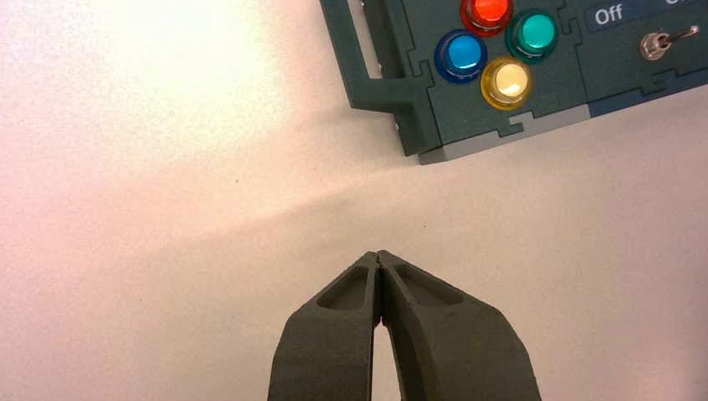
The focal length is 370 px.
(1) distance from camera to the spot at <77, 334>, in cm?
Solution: 30.8 cm
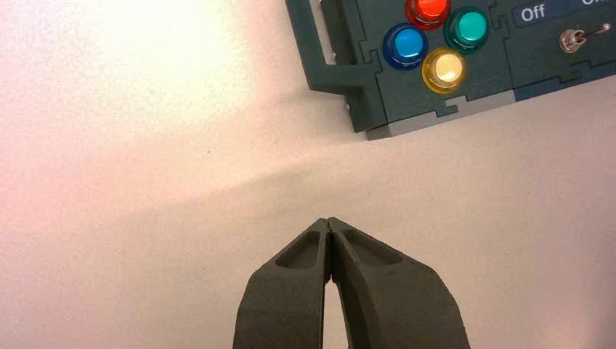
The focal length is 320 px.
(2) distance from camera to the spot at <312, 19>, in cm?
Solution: 22.5 cm
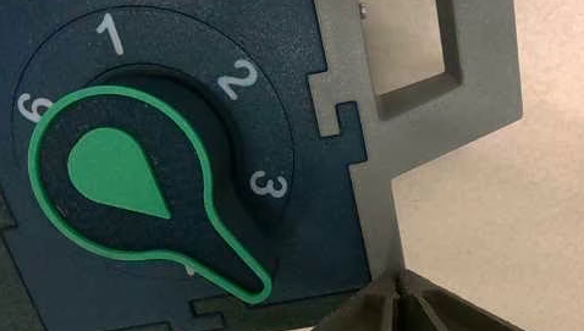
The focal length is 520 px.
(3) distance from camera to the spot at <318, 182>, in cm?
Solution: 13.6 cm
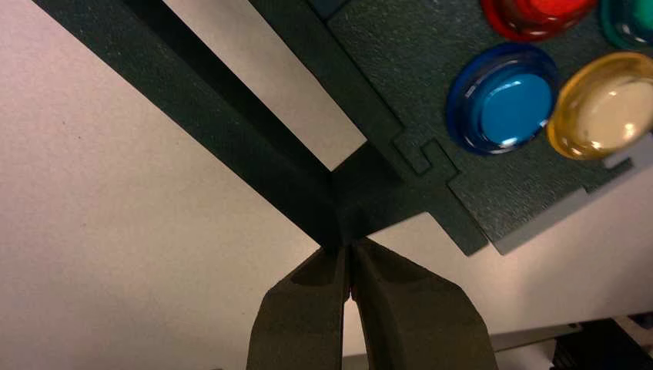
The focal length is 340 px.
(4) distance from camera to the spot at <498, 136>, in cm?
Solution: 9.5 cm
